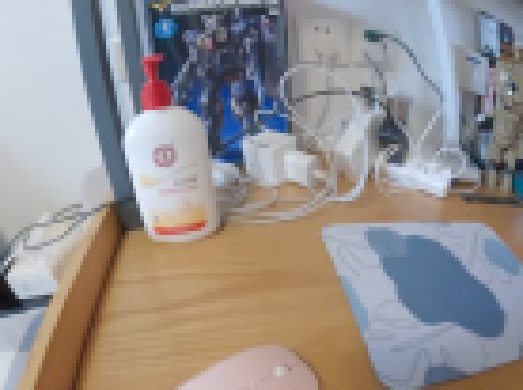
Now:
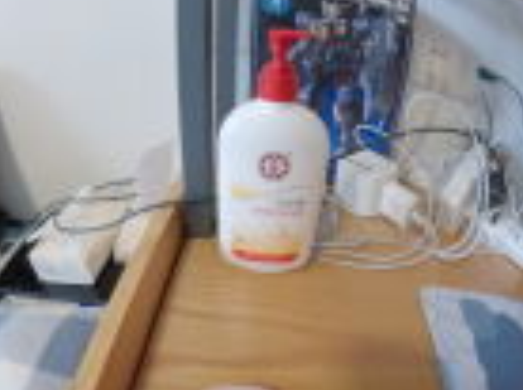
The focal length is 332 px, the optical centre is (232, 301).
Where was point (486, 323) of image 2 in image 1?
[395, 244]
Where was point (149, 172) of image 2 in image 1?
[91, 190]
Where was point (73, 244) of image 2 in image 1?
[41, 259]
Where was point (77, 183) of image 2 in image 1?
[38, 212]
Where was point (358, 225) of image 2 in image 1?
[266, 193]
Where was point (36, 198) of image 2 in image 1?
[6, 235]
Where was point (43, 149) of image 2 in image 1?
[6, 190]
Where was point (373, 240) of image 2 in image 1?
[279, 201]
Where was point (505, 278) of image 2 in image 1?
[423, 209]
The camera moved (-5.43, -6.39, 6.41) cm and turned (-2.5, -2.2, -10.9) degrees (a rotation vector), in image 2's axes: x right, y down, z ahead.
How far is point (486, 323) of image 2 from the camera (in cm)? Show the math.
In image 1: (395, 244)
Lens distortion: too large to triangulate
Depth by eye ≈ 26.0 cm
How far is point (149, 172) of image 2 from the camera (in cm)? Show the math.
In image 1: (91, 190)
Lens distortion: too large to triangulate
Depth by eye ≈ 40.8 cm
